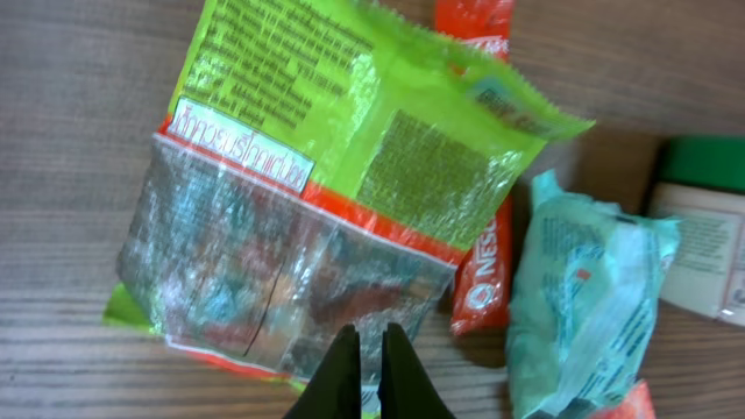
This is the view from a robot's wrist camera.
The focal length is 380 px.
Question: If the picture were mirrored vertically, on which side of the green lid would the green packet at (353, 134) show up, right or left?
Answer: left

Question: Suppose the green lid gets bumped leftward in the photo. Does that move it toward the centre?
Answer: yes

